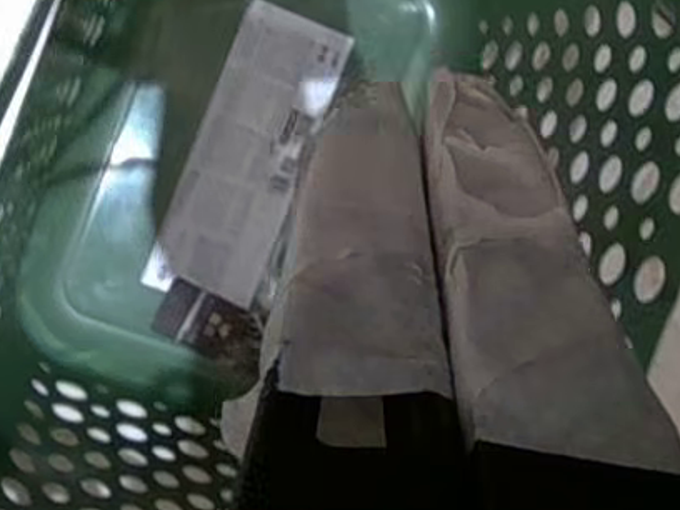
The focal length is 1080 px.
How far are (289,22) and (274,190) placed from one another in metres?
0.102

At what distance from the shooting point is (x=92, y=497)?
521mm

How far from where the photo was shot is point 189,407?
0.654 m

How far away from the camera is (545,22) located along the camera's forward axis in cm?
57.2

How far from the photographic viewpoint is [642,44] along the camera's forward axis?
486mm

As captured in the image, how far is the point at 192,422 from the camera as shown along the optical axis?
643 millimetres

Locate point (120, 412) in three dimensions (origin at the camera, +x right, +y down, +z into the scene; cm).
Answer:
(-12.5, 8.6, 61.3)

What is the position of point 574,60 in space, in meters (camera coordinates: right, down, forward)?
(0.115, -0.098, 0.538)

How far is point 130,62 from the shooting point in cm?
62.3

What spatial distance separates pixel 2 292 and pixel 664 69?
1.162 ft

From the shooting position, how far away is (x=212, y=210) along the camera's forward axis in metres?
0.649

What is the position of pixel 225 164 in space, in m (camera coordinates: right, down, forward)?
(-0.071, -0.056, 0.646)

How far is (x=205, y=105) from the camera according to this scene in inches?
25.10

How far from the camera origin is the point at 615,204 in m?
0.486
